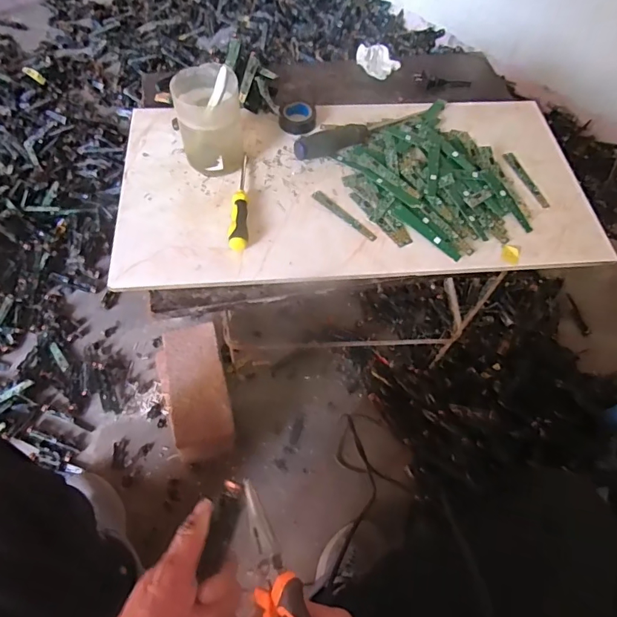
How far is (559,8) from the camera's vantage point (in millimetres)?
1075

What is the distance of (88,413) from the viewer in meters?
0.825

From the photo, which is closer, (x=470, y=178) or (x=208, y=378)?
(x=470, y=178)

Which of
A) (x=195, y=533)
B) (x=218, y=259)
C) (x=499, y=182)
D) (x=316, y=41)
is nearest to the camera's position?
(x=195, y=533)

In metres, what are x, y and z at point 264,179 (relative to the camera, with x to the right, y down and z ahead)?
(-0.055, -0.161, 0.553)

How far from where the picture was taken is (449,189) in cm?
54.4

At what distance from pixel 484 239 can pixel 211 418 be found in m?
0.510

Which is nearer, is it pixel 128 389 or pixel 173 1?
pixel 128 389

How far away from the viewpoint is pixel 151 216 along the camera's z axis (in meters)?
0.514

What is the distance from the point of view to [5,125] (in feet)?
3.628

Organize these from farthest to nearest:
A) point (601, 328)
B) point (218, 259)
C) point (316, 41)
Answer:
1. point (316, 41)
2. point (601, 328)
3. point (218, 259)

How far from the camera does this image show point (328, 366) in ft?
2.945

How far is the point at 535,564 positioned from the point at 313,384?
541 mm

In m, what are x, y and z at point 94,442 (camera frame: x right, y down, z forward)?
(-0.384, 0.241, 0.799)

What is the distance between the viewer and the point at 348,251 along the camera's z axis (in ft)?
1.677

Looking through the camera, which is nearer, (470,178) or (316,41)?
(470,178)

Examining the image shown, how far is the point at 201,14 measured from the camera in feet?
4.455

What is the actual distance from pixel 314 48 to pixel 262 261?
3.398 ft

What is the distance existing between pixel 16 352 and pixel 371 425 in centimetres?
70.4

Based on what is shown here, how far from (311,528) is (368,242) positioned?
520 millimetres

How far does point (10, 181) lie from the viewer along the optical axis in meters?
0.993

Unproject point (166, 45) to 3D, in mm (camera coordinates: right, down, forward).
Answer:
(-409, -757, 1278)

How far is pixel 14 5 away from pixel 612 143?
5.596ft
